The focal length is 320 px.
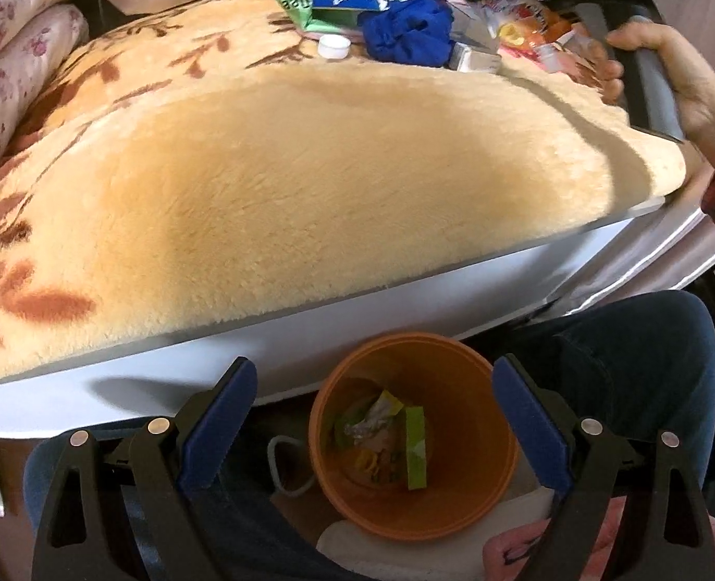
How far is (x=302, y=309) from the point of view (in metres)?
0.163

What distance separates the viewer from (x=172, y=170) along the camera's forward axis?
0.124 meters

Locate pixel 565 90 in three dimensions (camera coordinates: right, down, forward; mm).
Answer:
(246, -237, 268)

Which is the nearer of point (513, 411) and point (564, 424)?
point (564, 424)

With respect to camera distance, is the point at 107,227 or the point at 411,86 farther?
the point at 411,86

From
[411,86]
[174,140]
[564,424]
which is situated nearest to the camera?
[564,424]

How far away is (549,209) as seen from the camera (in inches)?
7.01

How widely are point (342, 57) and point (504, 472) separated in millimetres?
478

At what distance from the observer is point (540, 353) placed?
40.6cm

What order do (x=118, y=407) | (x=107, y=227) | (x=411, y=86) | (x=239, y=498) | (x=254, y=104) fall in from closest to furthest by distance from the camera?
1. (x=107, y=227)
2. (x=254, y=104)
3. (x=411, y=86)
4. (x=239, y=498)
5. (x=118, y=407)

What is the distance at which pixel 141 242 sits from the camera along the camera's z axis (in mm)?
115

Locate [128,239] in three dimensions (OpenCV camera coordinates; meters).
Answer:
(-0.100, -0.021, 0.113)

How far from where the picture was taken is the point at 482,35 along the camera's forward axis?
260mm

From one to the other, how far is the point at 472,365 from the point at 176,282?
1.104ft

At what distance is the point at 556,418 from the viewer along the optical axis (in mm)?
66

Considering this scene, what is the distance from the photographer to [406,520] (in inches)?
12.04

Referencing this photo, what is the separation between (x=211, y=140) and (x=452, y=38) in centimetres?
26.2

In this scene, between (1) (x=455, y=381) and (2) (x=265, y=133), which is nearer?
(2) (x=265, y=133)

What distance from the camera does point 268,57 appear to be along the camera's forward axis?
0.779 feet

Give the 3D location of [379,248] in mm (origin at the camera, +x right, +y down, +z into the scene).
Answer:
(10, -20, 154)

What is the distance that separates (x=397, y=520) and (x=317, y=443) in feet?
0.470

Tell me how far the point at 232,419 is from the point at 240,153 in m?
0.114

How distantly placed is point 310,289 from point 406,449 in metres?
0.412
